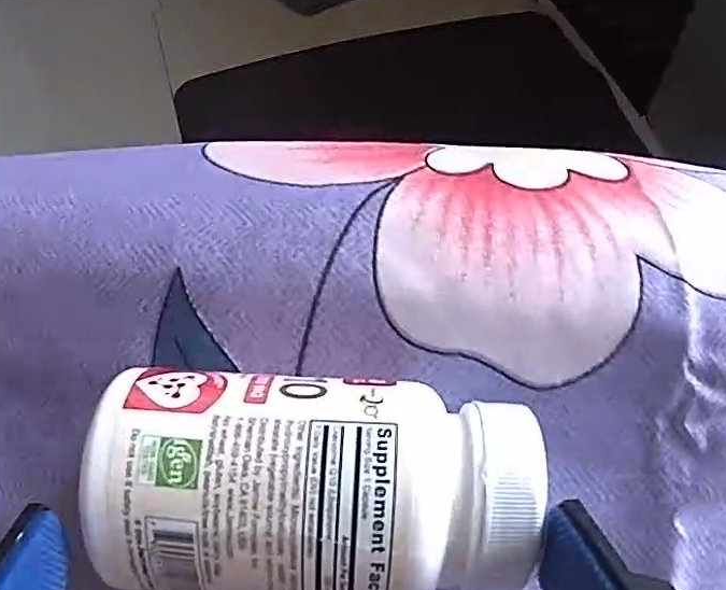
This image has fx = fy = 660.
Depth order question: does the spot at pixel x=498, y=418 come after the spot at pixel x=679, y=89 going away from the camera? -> no
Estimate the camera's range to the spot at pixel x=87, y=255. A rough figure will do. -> approx. 15 cm
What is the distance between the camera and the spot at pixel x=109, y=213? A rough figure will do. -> approx. 16 cm
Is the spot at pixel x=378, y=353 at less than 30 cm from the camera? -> yes
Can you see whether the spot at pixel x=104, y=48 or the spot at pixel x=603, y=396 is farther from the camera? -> the spot at pixel x=104, y=48
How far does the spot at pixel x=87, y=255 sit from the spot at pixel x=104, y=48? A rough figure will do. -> approx. 130 cm
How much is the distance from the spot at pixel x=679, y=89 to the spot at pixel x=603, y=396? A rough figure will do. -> approx. 96 cm
